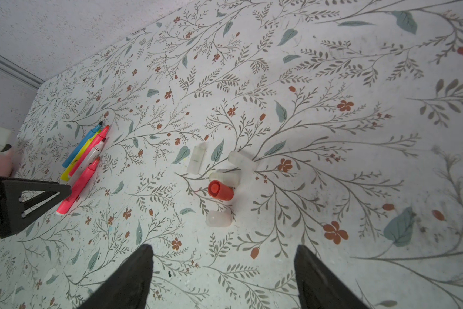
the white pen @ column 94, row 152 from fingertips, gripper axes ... 9.8 inches left, 2.9 inches down and 10.1 inches forward
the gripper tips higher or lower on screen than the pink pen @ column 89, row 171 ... Lower
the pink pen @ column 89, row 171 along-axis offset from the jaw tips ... 9.2 inches
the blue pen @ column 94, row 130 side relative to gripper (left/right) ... Left
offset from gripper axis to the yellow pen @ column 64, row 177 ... 12.6 inches left and 4.7 inches down
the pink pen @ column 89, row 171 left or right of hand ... Left
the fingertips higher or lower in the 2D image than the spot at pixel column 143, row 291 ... Higher
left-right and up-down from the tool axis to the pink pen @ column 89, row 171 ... 10.0 inches left and 3.9 inches down
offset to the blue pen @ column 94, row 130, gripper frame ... 10.5 inches left, 1.8 inches down and 11.8 inches forward
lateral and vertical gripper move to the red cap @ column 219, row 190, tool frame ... 0.1 inches left and 1.3 inches down
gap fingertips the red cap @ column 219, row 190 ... 3.9 inches
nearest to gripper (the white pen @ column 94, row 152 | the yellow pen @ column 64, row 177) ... The white pen
